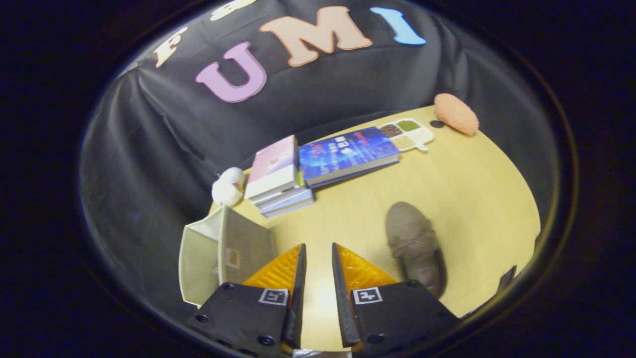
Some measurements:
Need to know if the spot at 321,129 is further from the camera than the cream-coloured fabric storage box. Return a boolean.
=> true
Report the depth value at the blue-covered book.
=> I'd say 17.8in.
Under 0.9in from the camera, the spot at 221,292? Return a boolean.
=> false
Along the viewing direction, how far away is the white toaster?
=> This photo doesn't show any white toaster.
